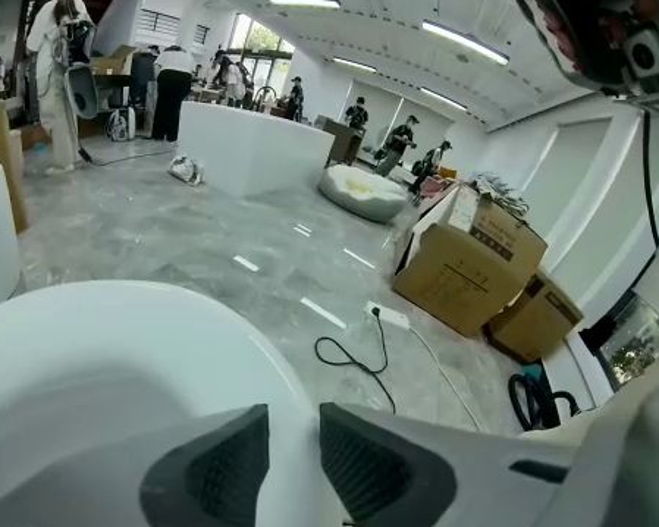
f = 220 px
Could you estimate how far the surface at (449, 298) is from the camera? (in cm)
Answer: roughly 117.4 cm
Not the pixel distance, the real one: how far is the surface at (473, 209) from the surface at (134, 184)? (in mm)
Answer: roughly 2056 mm
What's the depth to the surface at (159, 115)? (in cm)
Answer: roughly 215.2 cm
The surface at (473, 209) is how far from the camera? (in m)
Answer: roughly 0.977 m
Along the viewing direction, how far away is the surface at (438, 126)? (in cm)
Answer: roughly 661.2 cm
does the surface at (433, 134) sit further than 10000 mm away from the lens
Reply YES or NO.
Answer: NO
